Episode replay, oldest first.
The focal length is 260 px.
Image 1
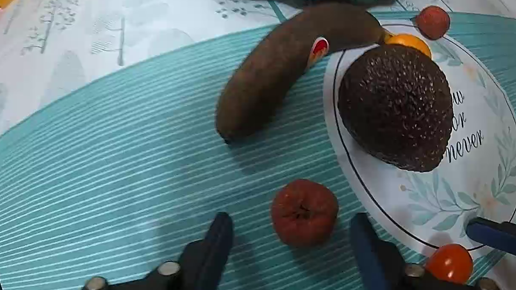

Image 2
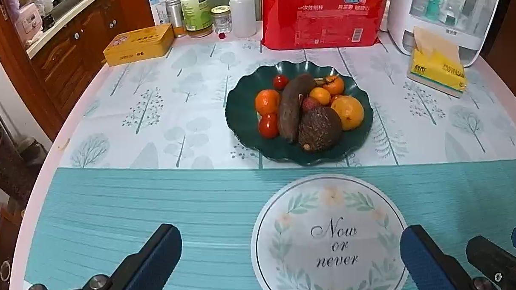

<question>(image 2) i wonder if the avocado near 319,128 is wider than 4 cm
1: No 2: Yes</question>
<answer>2</answer>
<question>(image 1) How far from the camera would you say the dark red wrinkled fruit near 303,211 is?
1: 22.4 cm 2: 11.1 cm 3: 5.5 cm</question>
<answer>2</answer>
